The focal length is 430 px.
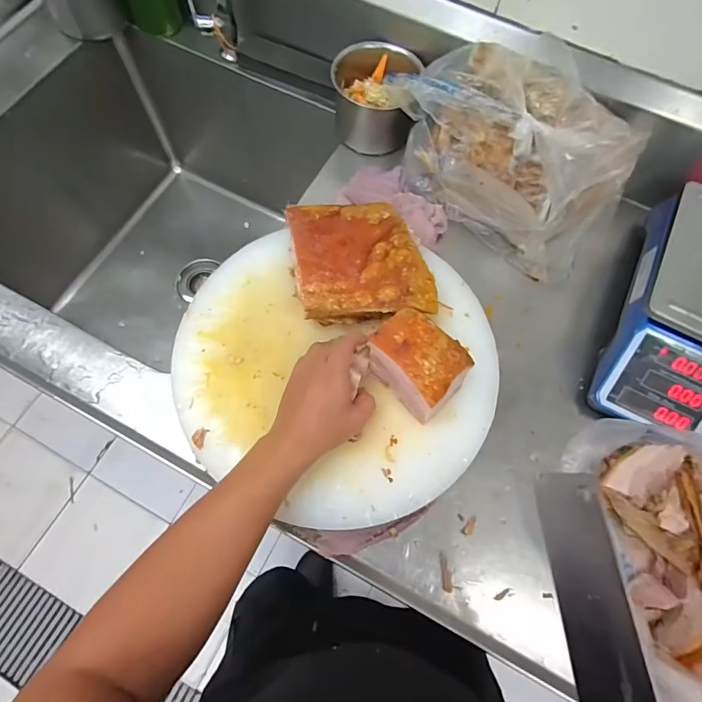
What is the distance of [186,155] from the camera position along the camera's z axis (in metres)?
1.111

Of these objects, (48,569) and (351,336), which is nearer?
(351,336)

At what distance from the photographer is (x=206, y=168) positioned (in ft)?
3.798

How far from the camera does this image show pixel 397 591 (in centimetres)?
46.5

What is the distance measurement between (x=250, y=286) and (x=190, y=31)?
0.627 metres

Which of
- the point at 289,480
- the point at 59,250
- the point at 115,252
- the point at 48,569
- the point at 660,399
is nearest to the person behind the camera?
the point at 289,480

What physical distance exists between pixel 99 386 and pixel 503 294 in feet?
1.852

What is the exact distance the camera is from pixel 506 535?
49.7cm

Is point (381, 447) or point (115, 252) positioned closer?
point (381, 447)

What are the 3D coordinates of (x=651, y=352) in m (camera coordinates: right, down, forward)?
(0.361, 0.002, 0.512)

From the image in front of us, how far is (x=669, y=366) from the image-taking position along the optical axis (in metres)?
0.507

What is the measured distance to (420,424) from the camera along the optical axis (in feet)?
1.468

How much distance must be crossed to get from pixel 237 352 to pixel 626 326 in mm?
482

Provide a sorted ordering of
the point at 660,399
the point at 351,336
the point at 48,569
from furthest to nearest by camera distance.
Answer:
the point at 48,569 > the point at 660,399 > the point at 351,336

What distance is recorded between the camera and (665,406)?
0.514m

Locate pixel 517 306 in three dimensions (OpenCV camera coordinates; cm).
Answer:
(23.5, -6.3, 60.1)

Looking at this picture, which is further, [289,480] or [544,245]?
[544,245]

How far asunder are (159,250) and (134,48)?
1.348 ft

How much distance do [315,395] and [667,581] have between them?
0.411 m

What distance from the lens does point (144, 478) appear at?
1.341 metres

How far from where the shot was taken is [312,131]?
113.9 centimetres

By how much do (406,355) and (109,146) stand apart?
1035mm

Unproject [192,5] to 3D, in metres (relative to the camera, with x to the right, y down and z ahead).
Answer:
(-0.267, -0.581, 0.717)
